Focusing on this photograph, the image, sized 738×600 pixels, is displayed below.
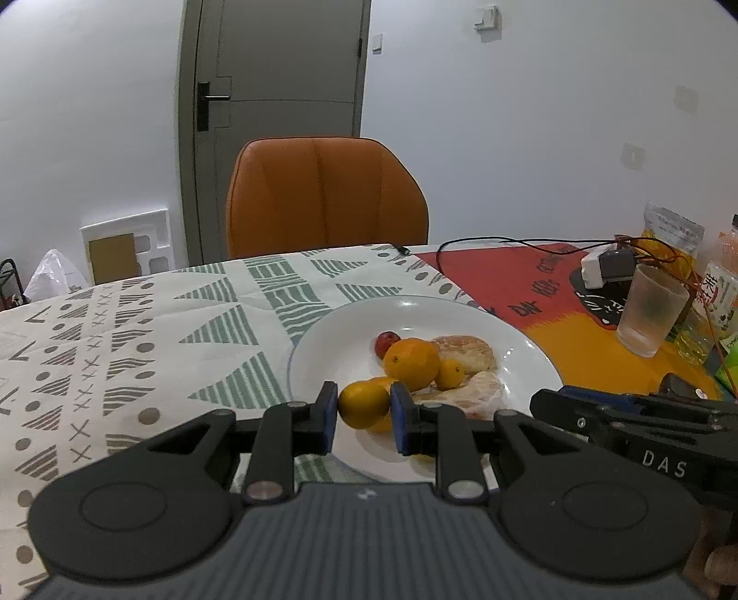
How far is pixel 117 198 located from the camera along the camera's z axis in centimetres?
120.7

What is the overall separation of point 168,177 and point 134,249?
0.363m

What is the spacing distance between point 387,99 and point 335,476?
154.2 cm

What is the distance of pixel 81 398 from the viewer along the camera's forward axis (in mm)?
206

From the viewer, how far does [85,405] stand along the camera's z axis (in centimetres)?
20.0

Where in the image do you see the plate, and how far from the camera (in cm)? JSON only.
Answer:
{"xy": [521, 342], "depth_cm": 28.0}

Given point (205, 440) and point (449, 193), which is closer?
point (205, 440)

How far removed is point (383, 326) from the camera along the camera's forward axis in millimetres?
310

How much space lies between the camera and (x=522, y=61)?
27.50 inches

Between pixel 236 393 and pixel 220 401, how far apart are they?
1.5 centimetres

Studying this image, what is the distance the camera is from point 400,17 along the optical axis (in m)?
1.078

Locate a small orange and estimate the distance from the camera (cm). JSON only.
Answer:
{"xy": [365, 404], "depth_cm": 12.9}

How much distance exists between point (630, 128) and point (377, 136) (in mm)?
1172

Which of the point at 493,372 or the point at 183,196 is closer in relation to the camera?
the point at 493,372

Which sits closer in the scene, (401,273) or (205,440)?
(205,440)

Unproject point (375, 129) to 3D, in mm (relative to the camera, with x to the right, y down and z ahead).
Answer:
(44, -840, 1466)

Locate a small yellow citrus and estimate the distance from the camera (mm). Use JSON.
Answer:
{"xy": [450, 374], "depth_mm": 256}

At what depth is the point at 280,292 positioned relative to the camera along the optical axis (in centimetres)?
37.9

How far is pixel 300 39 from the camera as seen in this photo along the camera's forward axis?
1.224 metres

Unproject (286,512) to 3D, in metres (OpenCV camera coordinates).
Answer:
(-0.014, 0.037, 0.052)

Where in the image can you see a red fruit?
(385, 343)
